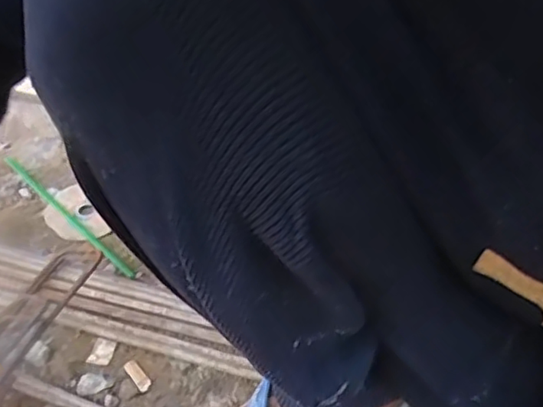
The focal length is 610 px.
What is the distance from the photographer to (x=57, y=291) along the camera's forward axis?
0.559 metres

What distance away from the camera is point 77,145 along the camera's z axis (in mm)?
204

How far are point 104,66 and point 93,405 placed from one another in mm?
384

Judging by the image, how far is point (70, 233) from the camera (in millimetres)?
629

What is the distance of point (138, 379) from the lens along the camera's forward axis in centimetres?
51.6

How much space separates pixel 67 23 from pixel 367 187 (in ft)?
0.351

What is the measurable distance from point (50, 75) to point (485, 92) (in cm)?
13.3

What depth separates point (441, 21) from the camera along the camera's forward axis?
0.570 ft

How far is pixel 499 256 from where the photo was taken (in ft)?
0.656

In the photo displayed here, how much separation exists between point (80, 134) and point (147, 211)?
0.033 metres

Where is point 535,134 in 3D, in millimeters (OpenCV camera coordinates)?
(74, -20, 171)

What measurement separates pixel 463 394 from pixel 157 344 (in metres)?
0.307

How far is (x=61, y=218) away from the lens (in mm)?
639

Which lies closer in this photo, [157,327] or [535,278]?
[535,278]

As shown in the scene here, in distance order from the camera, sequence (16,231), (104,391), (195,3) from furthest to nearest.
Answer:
(16,231), (104,391), (195,3)

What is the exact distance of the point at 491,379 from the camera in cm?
29.4

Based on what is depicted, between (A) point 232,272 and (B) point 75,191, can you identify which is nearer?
(A) point 232,272

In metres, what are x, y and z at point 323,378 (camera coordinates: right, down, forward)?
(0.023, 0.078, 0.272)

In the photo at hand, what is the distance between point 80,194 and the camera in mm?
661

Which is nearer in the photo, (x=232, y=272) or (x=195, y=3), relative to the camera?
(x=195, y=3)

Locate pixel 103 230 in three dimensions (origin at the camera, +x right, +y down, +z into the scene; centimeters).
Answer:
(-17.5, 2.8, 62.9)

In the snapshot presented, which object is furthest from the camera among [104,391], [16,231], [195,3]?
[16,231]

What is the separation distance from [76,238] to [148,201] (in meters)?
0.456
